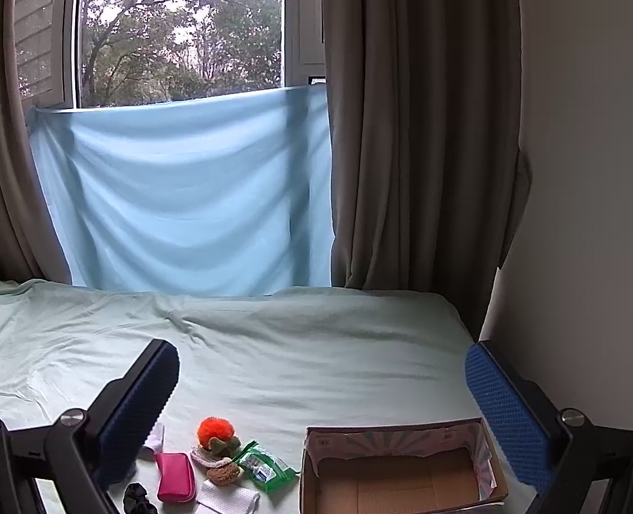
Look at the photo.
Of point (269, 469) and point (153, 150), the one farther from the camera is point (153, 150).
Measured from the camera, point (301, 194) is 44.7in away.
Judging by eye, point (188, 72) is 38.7in from the camera.
Point (278, 182) sits 43.9in from the camera.
Point (201, 496) and point (204, 433) differ in depth, and the closer of them is point (201, 496).
The distance from point (188, 72) to point (278, 182) is 19.9in.
